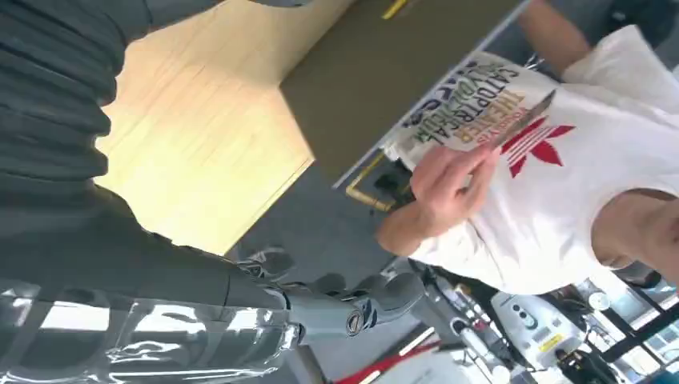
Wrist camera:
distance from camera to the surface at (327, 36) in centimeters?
approximately 43.5 cm
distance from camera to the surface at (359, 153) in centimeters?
approximately 28.0 cm
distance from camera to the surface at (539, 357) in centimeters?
approximately 157.8 cm
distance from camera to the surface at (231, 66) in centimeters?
approximately 42.0 cm
